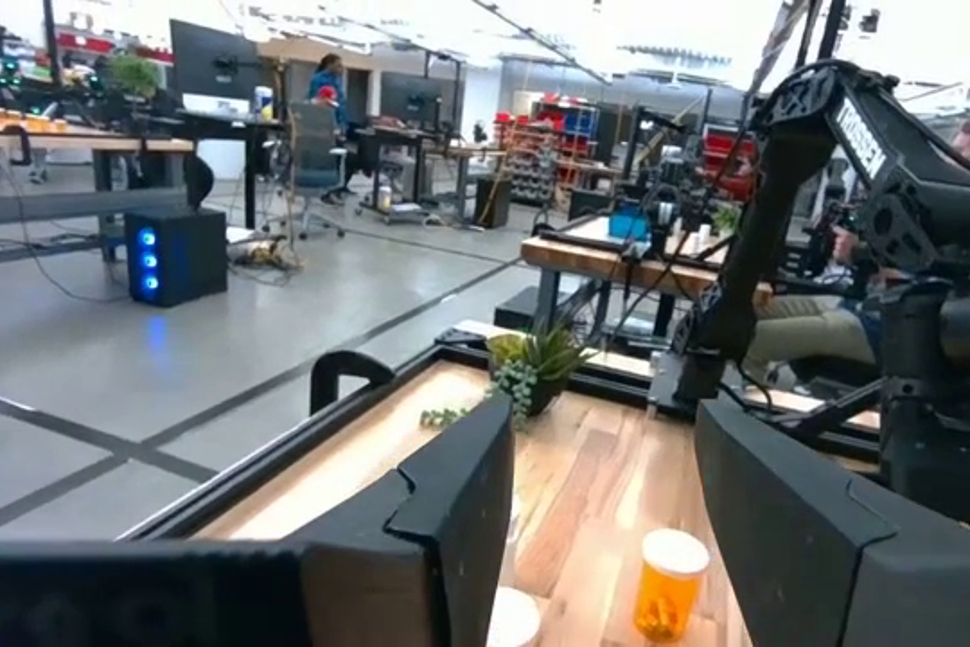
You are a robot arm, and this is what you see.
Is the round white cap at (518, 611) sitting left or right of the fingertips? Left
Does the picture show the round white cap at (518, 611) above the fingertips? No
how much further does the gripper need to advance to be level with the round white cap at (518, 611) About 239 mm
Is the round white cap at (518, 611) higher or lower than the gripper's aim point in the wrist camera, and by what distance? Down 293 mm
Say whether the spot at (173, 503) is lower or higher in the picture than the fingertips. Lower
